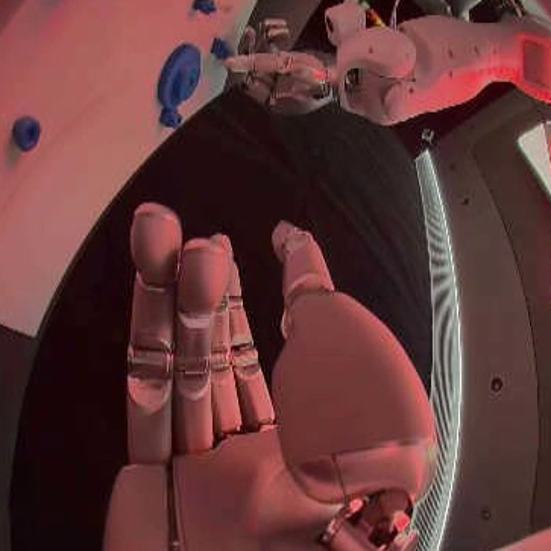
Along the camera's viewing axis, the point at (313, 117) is 115.2 centimetres out.
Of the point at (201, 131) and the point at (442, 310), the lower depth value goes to the point at (201, 131).
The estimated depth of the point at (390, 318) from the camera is 109.7 centimetres.
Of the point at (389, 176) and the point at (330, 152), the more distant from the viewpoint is the point at (389, 176).
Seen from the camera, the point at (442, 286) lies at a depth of 155.0 centimetres.
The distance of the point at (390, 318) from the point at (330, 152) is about 86.8 centimetres.
